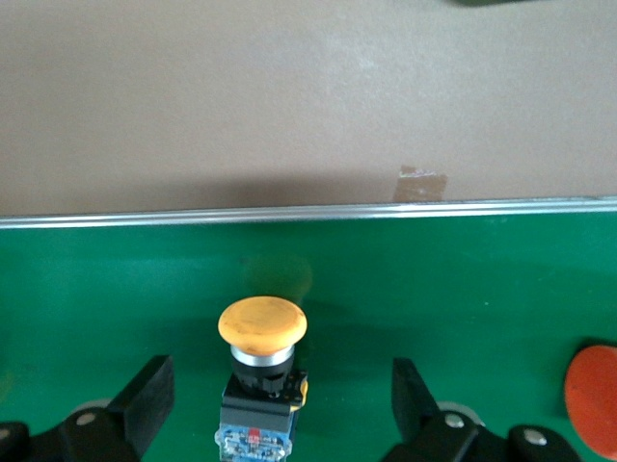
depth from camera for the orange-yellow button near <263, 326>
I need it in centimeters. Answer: 16.4 cm
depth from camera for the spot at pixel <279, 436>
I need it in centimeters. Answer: 16.9 cm
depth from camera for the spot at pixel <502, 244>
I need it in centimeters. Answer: 16.7 cm
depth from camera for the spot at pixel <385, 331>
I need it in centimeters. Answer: 18.2 cm
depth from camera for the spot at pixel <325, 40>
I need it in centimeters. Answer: 21.2 cm
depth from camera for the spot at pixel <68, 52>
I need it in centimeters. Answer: 22.4 cm
